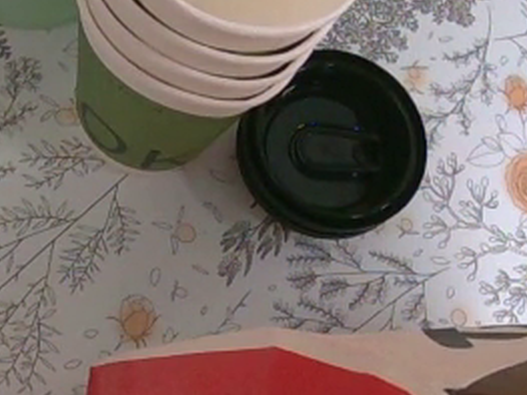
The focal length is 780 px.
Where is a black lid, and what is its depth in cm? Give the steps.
Location: (333, 149)
Edge pixels: (266, 212), (403, 91)
Span in the image = √((403 − 266)² + (212 − 91)²) = 183 px
Physical span ≈ 9.0 cm
Distance from the camera = focal length × physical span / span in the image = 780 × 9.0 / 183 = 38.4 cm
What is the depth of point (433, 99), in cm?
43.2
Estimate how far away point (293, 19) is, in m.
0.233
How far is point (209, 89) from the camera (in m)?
0.258
